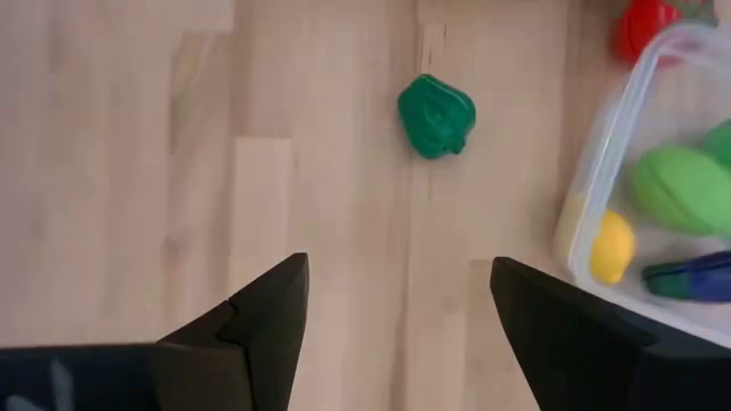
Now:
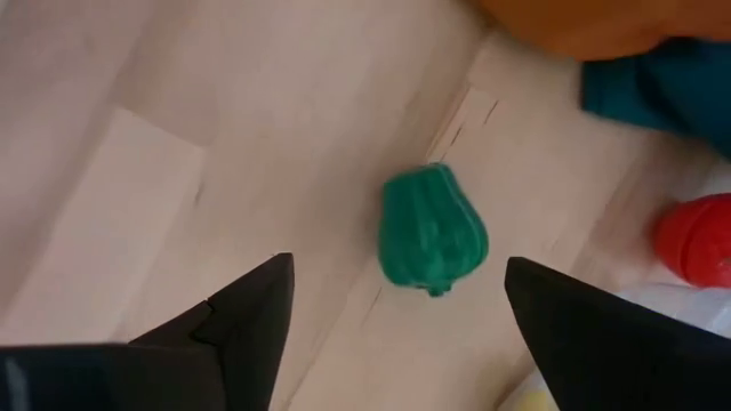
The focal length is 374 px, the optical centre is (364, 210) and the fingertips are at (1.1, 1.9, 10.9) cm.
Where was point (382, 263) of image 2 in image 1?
[416, 147]
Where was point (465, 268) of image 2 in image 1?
[465, 124]
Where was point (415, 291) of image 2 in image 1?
[446, 156]
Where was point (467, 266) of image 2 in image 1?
[466, 122]
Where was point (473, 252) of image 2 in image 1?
[465, 113]
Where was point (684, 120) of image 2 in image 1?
out of view
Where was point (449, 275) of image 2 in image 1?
[456, 132]
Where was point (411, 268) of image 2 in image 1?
[432, 139]
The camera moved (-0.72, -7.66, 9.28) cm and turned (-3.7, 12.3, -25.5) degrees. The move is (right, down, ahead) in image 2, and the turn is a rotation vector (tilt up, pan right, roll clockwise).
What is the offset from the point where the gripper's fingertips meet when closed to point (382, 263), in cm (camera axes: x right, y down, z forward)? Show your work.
In image 1: (416, 147)
Lens distortion: small
Corrected for the turn = (416, 147) rotated by (3.7, -12.3, 25.5) degrees = (365, 135)
Parallax in y = 135 - 263 = -128 px
Pixels from centre = 135 - 210 = -75 px
Depth = (focal length × move down - pixels from centre × move ahead) / parallax = (374 × (-7.66) - (-75) × 9.28) / (-128) = (-2864.84 - (-696)) / (-128) = -2168.84 / (-128) = 16.9 cm
Right of the camera = (x - centre x) × depth / focal length = (382 - 364) × 16.9 / 374 = 0.8 cm
Down from the camera = (y - centre y) × depth / focal length = (263 - 210) × 16.9 / 374 = 2.4 cm
Offset = (right, down, depth) - fingertips = (0.8, 2.4, 16.9) - (1.1, 1.9, 10.9) = (-0.3, 0.5, 6.0) cm
Between the fingers? no
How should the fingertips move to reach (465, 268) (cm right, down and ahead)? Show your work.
In image 1: (465, 124)
Lens distortion: small
Corrected for the turn = (465, 124) rotated by (3.7, -12.3, 25.5) degrees = (417, 137)
Parallax in y = 137 - 268 = -131 px
Pixels from centre = 137 - 210 = -73 px
Depth = (focal length × move down - pixels from centre × move ahead) / parallax = (374 × (-7.66) - (-73) × 9.28) / (-131) = (-2864.84 - (-677.44)) / (-131) = -2187.4 / (-131) = 16.7 cm
Right of the camera = (x - centre x) × depth / focal length = (465 - 364) × 16.7 / 374 = 4.5 cm
Down from the camera = (y - centre y) × depth / focal length = (268 - 210) × 16.7 / 374 = 2.6 cm
Offset = (right, down, depth) - fingertips = (4.5, 2.6, 16.7) - (1.1, 1.9, 10.9) = (3.4, 0.7, 5.8) cm
Between the fingers? no
